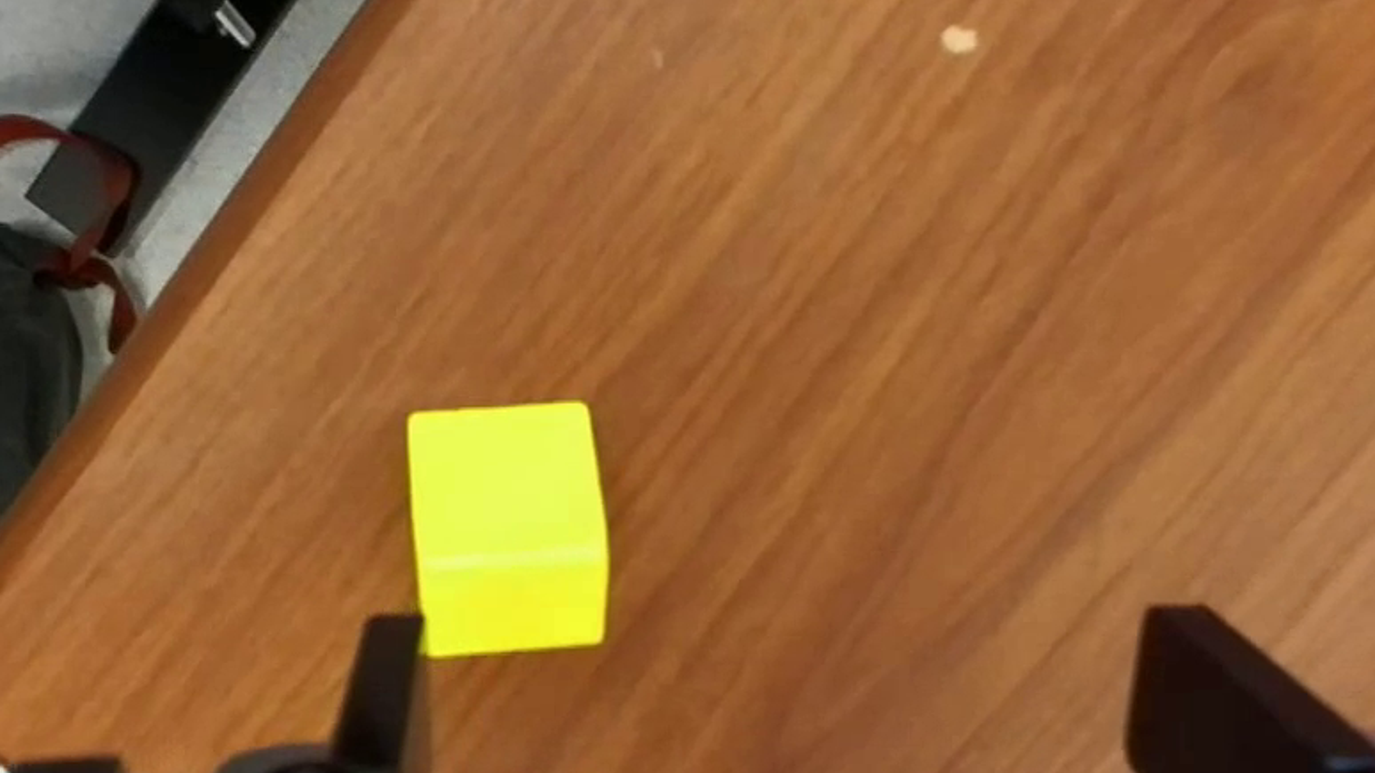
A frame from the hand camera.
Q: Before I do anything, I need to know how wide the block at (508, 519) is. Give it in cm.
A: 2.9 cm.
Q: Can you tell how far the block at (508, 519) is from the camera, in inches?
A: 7.7 in.
